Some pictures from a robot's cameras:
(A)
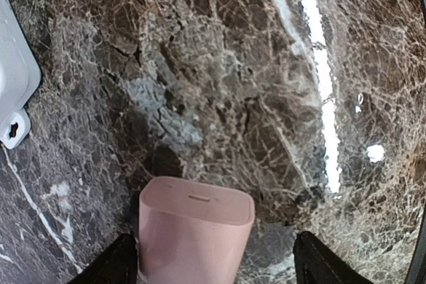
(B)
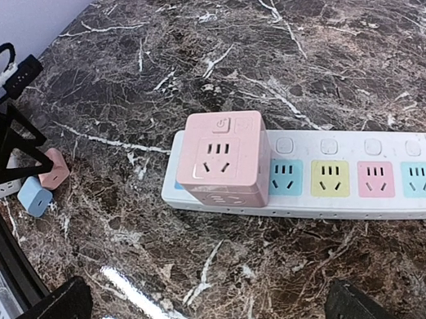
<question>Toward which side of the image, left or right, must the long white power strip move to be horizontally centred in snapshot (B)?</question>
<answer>left</answer>
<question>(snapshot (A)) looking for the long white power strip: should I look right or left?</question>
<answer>left</answer>
